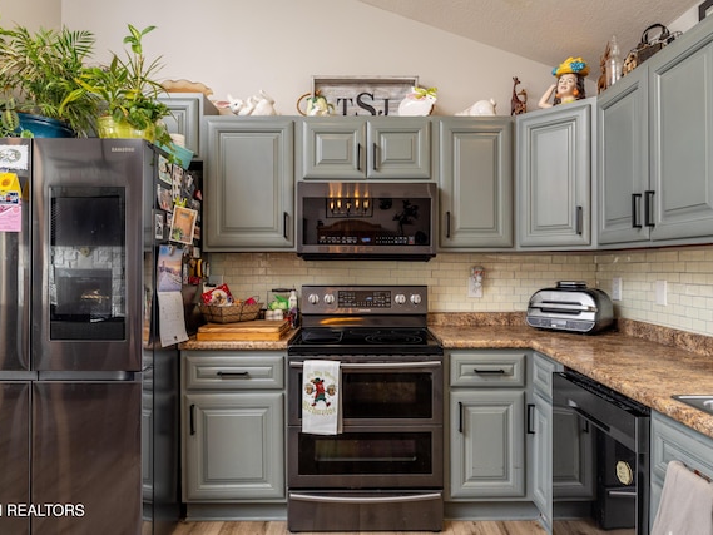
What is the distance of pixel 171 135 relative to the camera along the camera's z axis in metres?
2.10

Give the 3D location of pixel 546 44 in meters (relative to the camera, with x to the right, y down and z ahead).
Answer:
(1.09, -1.27, 2.40)

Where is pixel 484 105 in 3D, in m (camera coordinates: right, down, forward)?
(0.71, -0.89, 2.34)

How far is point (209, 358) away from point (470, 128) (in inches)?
70.6

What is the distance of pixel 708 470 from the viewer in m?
0.98

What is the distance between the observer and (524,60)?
8.50 ft

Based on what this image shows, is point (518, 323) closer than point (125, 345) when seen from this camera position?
No

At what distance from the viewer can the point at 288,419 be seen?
80.0 inches

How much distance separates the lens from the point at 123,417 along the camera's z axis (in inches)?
69.1

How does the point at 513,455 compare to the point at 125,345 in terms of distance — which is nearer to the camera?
the point at 125,345

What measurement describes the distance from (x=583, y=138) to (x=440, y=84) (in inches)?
37.8

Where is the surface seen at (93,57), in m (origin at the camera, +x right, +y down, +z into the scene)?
(-1.58, -1.27, 2.63)

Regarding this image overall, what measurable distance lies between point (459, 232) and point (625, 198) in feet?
2.66

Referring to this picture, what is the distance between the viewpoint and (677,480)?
102 cm

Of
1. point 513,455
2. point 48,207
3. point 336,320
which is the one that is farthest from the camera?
point 336,320

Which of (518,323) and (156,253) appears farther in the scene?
(518,323)

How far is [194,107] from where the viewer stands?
231 cm

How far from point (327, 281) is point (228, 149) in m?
0.94

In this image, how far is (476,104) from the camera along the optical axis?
2.35m

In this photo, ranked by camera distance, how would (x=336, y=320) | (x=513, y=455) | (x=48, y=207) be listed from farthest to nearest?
(x=336, y=320)
(x=513, y=455)
(x=48, y=207)

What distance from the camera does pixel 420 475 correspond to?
2.01 meters

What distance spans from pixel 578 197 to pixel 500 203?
389 millimetres

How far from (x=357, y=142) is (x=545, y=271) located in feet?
4.59
